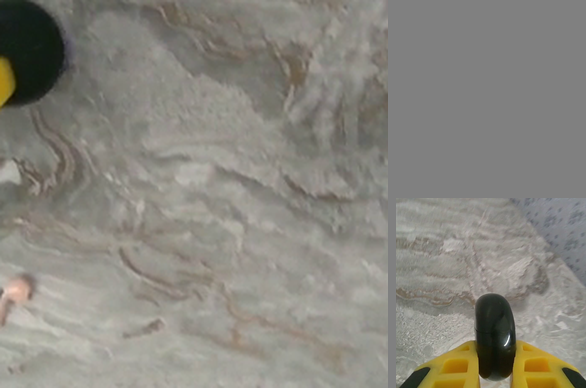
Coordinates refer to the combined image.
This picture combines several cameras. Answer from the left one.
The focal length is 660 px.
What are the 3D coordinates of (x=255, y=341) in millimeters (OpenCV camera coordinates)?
(31, 74, 340)

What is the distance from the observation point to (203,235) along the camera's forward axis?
371 mm

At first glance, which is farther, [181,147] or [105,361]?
[181,147]

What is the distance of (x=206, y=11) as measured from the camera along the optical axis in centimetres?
42.5

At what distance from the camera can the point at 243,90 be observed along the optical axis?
0.39 meters

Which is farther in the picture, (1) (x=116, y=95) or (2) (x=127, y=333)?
(1) (x=116, y=95)

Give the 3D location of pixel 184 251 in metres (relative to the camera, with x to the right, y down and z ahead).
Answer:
(-0.005, 0.032, 0.371)

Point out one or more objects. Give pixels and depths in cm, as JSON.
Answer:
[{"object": "table", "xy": [350, 247], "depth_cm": 33.9}]

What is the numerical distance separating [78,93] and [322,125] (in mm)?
169

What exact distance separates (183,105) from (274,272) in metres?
0.12

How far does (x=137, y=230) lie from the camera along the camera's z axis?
0.39 metres

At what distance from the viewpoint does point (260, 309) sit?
13.58 inches

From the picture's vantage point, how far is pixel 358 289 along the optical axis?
1.083ft

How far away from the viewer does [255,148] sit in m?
0.38

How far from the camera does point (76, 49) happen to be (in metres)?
0.46

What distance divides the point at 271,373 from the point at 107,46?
0.24 metres

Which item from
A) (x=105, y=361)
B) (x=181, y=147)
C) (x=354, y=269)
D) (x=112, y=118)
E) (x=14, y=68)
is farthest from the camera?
(x=112, y=118)

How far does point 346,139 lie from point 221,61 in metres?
0.10
